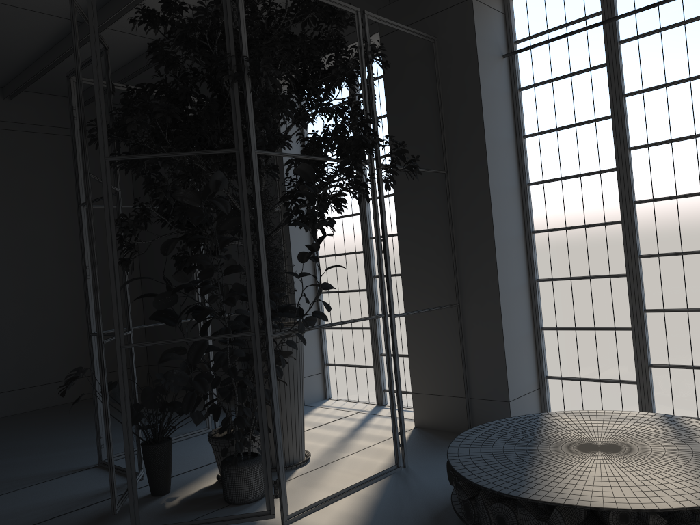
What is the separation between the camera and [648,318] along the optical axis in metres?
4.68

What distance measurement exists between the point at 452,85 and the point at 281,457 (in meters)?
3.30

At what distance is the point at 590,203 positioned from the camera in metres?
4.94

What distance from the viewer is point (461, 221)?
5.12 meters

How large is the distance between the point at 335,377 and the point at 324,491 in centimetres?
293

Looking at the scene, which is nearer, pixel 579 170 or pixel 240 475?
pixel 240 475

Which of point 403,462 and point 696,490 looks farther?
point 403,462

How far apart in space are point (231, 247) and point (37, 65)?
3.14m

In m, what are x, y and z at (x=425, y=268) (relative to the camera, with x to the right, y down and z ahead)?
(0.67, 0.06, 5.40)

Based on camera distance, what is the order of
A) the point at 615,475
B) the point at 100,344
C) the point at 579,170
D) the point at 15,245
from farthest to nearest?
the point at 15,245 → the point at 579,170 → the point at 100,344 → the point at 615,475

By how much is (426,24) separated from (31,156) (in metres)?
5.91

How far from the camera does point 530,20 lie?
521cm

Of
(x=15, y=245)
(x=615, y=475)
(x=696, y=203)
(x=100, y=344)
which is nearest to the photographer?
(x=615, y=475)

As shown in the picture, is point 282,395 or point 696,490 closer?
point 696,490

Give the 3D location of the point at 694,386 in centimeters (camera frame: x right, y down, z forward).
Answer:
(255, 92, 448)

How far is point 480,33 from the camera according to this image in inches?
197

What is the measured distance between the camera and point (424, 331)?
544 centimetres

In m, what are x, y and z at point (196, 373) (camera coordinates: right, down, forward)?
(-2.13, 1.54, 8.40)

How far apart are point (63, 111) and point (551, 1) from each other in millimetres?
6797

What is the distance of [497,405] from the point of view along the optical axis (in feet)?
16.3

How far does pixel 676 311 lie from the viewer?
4.53 meters

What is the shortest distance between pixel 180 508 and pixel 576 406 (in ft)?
10.7

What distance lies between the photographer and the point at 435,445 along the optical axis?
4.95m
